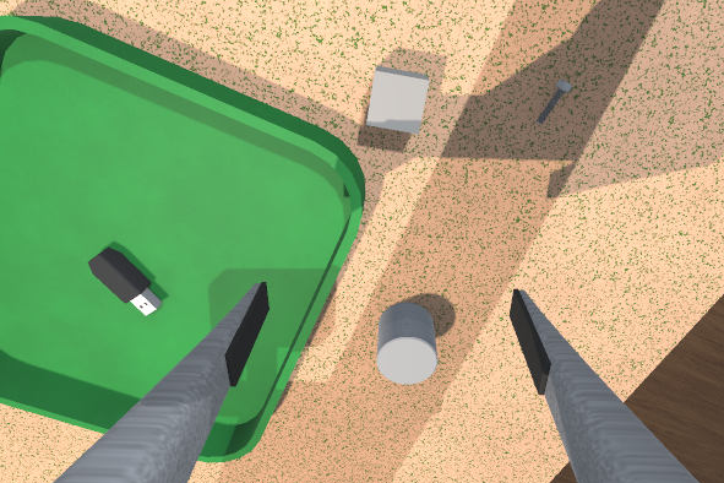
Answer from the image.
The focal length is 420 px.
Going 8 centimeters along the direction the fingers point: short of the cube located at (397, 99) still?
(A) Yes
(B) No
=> (B)
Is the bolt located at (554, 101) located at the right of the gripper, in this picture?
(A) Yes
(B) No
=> (A)
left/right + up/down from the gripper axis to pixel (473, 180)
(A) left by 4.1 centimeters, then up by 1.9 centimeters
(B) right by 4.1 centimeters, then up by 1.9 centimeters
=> (B)
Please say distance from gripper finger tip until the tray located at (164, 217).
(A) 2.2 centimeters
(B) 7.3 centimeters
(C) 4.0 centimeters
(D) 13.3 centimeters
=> (D)
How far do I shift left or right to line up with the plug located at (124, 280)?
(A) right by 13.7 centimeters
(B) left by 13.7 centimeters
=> (B)
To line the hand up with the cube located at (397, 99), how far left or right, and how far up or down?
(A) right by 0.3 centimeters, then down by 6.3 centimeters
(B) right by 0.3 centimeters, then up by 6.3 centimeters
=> (B)
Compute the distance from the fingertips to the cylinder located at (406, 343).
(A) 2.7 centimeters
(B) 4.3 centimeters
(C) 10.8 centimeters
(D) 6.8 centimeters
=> (D)
